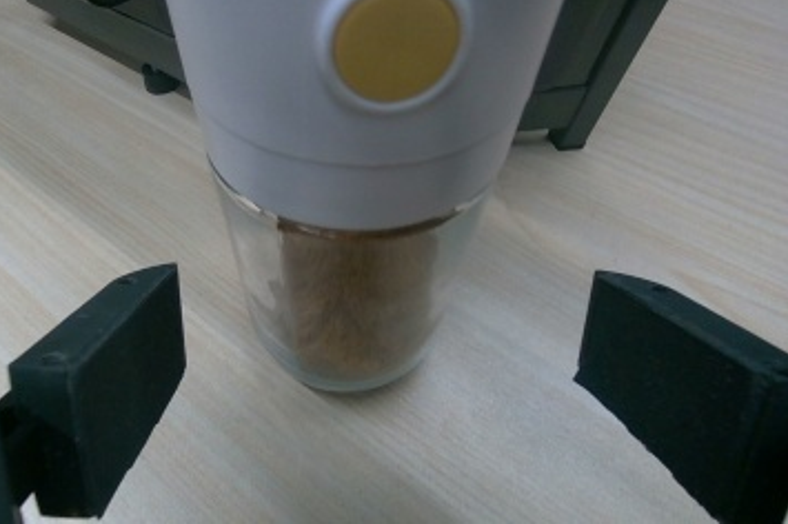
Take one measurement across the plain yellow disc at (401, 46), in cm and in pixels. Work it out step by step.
Real size ≈ 1.0 cm
Opposite edges: (334, 46), (458, 46)
Size in the image = 458 − 334 = 124 px
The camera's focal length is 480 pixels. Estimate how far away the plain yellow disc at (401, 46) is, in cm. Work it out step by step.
Depth = focal length × real size / size in the image = 480 × 1.0 / 124 = 3.9 cm
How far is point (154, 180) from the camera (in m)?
0.129
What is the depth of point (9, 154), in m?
0.136
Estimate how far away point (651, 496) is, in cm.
8.1
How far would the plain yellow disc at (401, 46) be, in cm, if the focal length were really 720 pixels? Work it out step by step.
Depth = focal length × real size / size in the image = 720 × 1.0 / 124 = 5.8 cm
